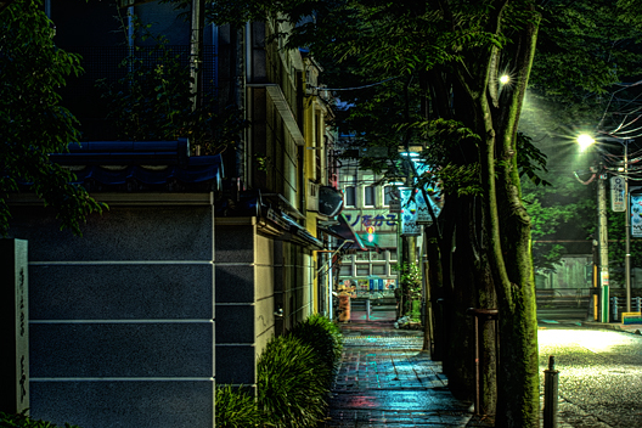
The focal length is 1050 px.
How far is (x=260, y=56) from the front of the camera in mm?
19450

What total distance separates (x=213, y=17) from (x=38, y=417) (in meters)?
8.76

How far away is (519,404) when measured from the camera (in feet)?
45.1

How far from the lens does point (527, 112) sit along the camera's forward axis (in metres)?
38.2

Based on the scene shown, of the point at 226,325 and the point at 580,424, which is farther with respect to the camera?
the point at 580,424

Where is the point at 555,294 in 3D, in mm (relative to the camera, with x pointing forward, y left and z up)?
(63086, -14243, -4919)

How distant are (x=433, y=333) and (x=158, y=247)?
65.8 feet

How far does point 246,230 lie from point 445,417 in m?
6.02

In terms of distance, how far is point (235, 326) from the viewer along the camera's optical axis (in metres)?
12.9

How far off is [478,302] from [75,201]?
10.5 metres

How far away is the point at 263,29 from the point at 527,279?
828cm

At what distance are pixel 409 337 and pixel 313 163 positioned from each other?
27.0ft

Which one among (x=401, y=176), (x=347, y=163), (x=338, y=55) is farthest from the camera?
(x=347, y=163)

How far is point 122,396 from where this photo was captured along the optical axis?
8.96 metres

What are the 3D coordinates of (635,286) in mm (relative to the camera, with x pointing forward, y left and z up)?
(61950, -18839, -4336)

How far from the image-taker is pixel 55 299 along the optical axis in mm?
8994

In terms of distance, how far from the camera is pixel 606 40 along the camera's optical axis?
22.5 metres

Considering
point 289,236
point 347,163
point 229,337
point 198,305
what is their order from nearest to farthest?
point 198,305
point 229,337
point 289,236
point 347,163

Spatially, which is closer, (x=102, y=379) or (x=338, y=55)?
(x=102, y=379)

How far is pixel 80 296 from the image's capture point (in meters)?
9.01

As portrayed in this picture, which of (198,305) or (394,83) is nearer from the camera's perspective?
(198,305)

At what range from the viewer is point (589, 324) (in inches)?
1859

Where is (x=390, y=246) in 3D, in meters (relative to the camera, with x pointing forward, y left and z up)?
(76.28, -5.12, -2.35)
